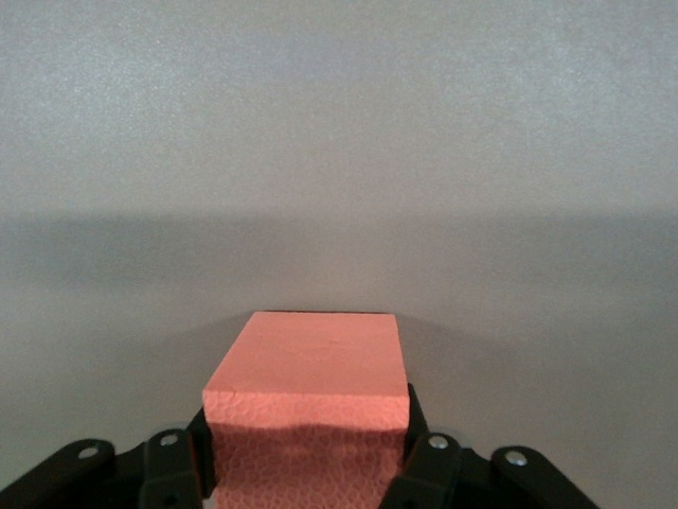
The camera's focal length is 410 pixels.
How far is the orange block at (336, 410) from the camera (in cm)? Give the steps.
Actual span ≈ 5.9 cm
Opposite edges: (204, 410), (408, 410)
Span in pixels = 408 − 204 = 204 px
Distance = focal length × actual span ÷ span in pixels = 410 × 5.9 ÷ 204 = 11.9 cm
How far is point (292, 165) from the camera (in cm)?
16.3
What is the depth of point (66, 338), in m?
0.19
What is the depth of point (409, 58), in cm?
15.1
